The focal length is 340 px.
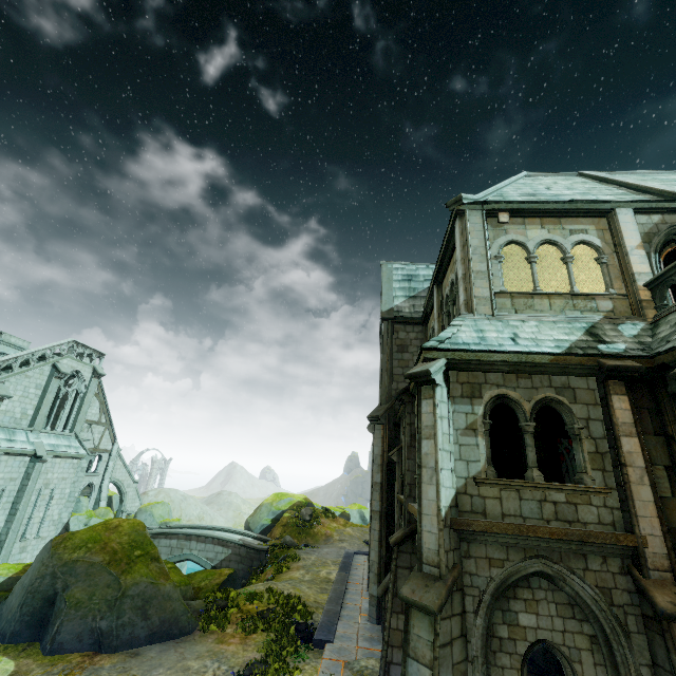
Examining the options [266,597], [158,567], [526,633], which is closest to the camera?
[526,633]

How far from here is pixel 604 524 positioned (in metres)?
6.58

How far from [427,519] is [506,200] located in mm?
10765

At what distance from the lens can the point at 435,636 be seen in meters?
5.65

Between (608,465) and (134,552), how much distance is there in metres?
16.6

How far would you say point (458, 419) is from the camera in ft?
24.8

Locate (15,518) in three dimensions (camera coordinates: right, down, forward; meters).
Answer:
(-19.17, 10.70, 20.08)

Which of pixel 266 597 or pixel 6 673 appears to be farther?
pixel 266 597

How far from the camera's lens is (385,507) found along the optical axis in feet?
50.9

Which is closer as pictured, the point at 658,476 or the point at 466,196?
the point at 658,476

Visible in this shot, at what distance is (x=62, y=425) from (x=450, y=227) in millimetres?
32532

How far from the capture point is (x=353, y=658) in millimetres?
11086

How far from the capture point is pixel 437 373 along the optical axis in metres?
7.56

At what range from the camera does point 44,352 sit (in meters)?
23.0

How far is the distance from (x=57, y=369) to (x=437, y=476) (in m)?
27.3

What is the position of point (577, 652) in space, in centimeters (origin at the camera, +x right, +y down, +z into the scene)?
(435, 572, 615)

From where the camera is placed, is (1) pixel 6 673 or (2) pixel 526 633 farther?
(1) pixel 6 673

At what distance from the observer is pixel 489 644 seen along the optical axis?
6262 mm

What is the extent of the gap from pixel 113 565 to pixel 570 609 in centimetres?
1487

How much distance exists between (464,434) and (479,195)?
8435mm

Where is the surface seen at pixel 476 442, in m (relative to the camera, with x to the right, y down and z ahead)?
(3.02, 2.26, 7.36)

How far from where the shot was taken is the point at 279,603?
47.3ft

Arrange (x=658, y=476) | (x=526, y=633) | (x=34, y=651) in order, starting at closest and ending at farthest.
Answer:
(x=526, y=633) → (x=658, y=476) → (x=34, y=651)
